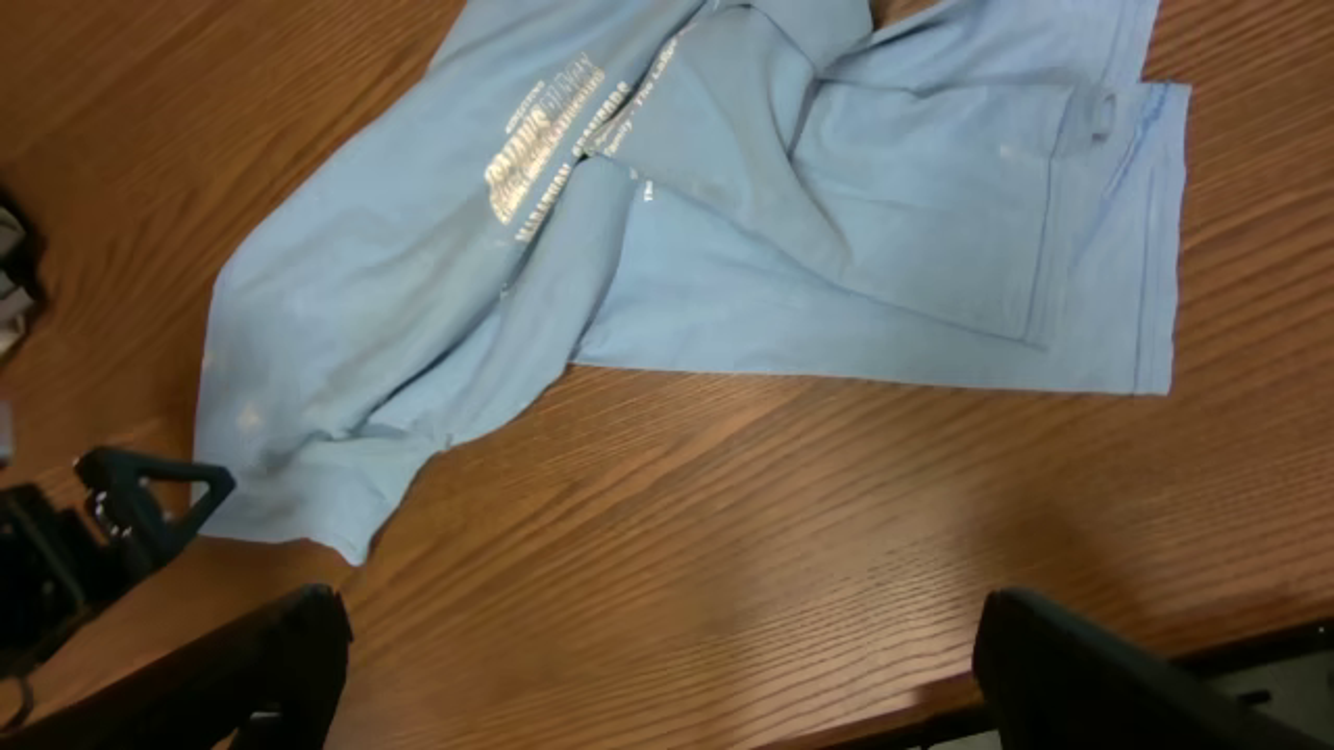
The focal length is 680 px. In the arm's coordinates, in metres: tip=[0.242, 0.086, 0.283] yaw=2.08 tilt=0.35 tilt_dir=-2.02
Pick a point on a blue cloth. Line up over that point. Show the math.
Blue cloth: pixel (720, 186)
Going straight down, the gripper lands at: (771, 361)
Error right in the picture ≈ -0.030 m
Error up in the picture ≈ 0.096 m
Picture right, in the arm's axes = (cos(yaw), sin(yaw)) = (cos(2.08), sin(2.08)) = (-0.487, 0.873)
Picture up, in the arm's axes = (-sin(yaw), cos(yaw)) = (-0.873, -0.487)
Move = error right · picture right + error up · picture up = -0.030 · (-0.487, 0.873) + 0.096 · (-0.873, -0.487) = (-0.069, -0.073) m
New position = tip + move = (0.242, 0.086) + (-0.069, -0.073) = (0.173, 0.013) m
Length of the move = √((-0.069)² + (-0.073)²) = 0.100 m
Lined up before the move (within 0.02 m)? 0.100 ≥ 0.02, so no
